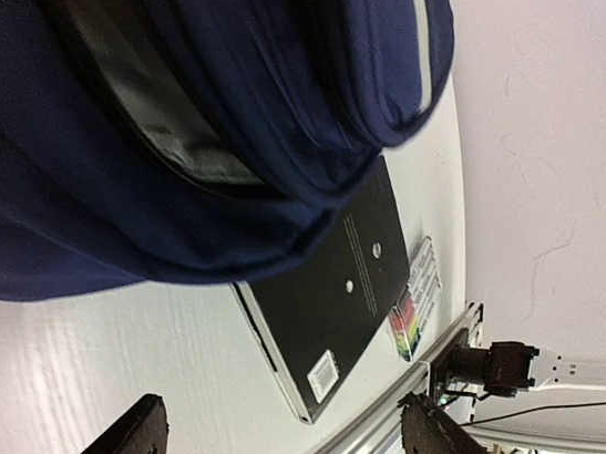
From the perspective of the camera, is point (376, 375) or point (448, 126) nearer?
point (376, 375)

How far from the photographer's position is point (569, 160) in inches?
23.15

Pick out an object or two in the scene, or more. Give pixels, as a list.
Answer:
- bag (166, 106)

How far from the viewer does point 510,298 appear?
2.231 feet

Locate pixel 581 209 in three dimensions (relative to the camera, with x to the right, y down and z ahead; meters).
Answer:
(0.527, -0.030, 0.582)

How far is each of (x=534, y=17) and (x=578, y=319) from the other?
60.8 cm

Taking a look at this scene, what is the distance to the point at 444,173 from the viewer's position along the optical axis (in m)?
0.596

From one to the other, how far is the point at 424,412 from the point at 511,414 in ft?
2.706

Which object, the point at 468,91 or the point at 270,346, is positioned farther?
the point at 468,91

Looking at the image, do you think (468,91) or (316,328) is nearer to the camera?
(316,328)

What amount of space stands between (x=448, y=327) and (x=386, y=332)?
0.262m

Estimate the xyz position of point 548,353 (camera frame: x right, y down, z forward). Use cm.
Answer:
(36.9, 19.0, 46.3)

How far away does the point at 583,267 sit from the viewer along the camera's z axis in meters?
0.583

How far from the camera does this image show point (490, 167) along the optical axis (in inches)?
27.18

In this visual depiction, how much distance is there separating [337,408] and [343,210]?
7.48 inches

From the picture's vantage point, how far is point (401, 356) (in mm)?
449

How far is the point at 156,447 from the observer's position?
0.081 metres

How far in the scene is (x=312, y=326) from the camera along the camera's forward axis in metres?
0.276
